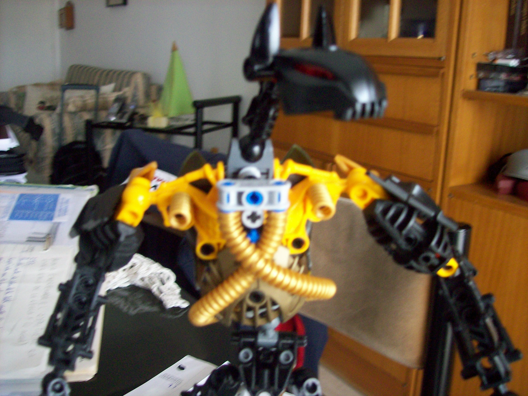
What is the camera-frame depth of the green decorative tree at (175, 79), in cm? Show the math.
Edge pixels: (173, 42), (185, 114)
Physical span across the line of sight ≈ 34.3 cm
Span in pixels = √((185 - 173)² + (114 - 42)²) = 73 px
Focal length ≈ 550 px
Distance from the camera = focal length · physical span / span in pixels = 550 · 34.3 / 73 = 258.4 cm
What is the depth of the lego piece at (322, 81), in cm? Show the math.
Edge pixels: (262, 15), (262, 154)
Physical span across the line of sight ≈ 5.2 cm
Span in pixels = 154 - 15 = 139 px
Distance from the camera = focal length · physical span / span in pixels = 550 · 5.2 / 139 = 20.6 cm
